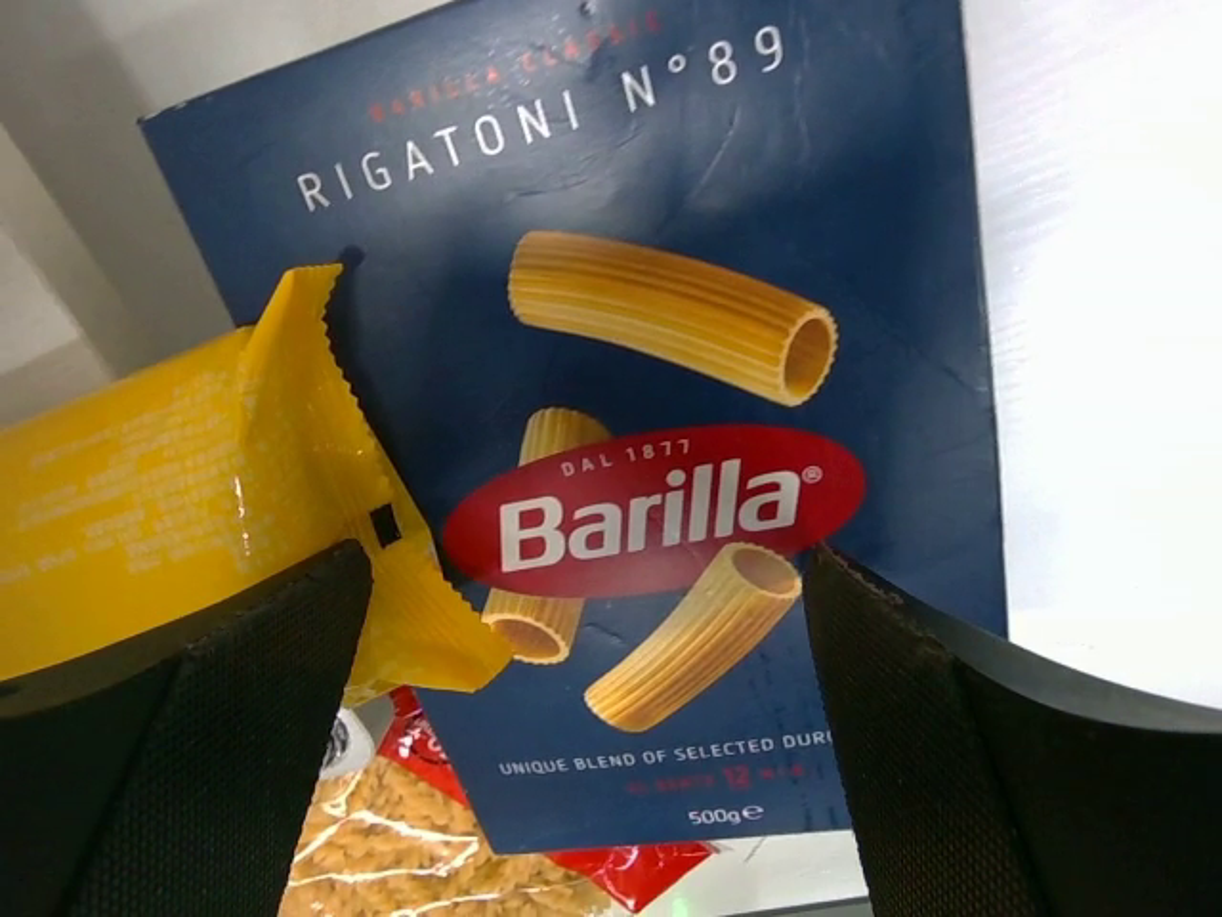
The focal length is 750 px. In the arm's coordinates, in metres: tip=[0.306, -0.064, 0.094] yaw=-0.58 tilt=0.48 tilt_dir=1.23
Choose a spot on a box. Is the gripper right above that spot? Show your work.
Box: at (648, 362)
Spot straight below the gripper: (586, 531)
Gap right in the image ~ 0.012 m
Gap up in the image ~ 0.037 m
Image right, in the arm's axes = (cos(yaw), sin(yaw)) = (cos(-0.58), sin(-0.58)) = (0.836, -0.548)
Image up, in the arm's axes = (-sin(yaw), cos(yaw)) = (0.548, 0.836)
Move = gap right * image right + gap up * image up = 0.012 * (0.836, -0.548) + 0.037 * (0.548, 0.836) = (0.030, 0.024) m
Target = tip + move = (0.306, -0.064) + (0.030, 0.024) = (0.336, -0.040) m
Distance to move = sqrt(0.030**2 + 0.024**2) = 0.038 m
Lined up (within 0.02 m)? 0.038 >= 0.02, so no
